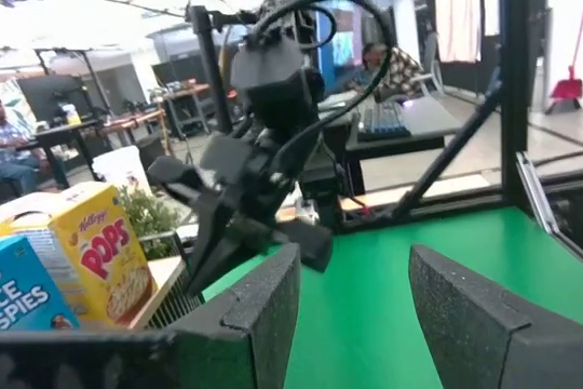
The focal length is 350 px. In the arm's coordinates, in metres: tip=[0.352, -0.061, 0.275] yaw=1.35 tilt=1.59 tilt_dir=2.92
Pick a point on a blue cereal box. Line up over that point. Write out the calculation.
Blue cereal box: at (19, 300)
Spot straight below the gripper: below the image
Gap right in the image ≈ -0.221 m
Gap up in the image ≈ 0.093 m
Image right, in the arm's axes = (cos(yaw), sin(yaw)) = (cos(1.35), sin(1.35)) = (0.219, 0.976)
Image up, in the arm's axes = (-sin(yaw), cos(yaw)) = (-0.976, 0.219)
Move = gap right × image right + gap up × image up = -0.221 × (0.219, 0.976) + 0.093 × (-0.976, 0.219) = (-0.139, -0.195) m
Goal = tip + move = (0.352, -0.061) + (-0.139, -0.195) = (0.213, -0.256) m
Distance to move = √((-0.139)² + (-0.195)²) = 0.239 m
Lined up already (within 0.02 m)? 0.239 ≥ 0.02, so no
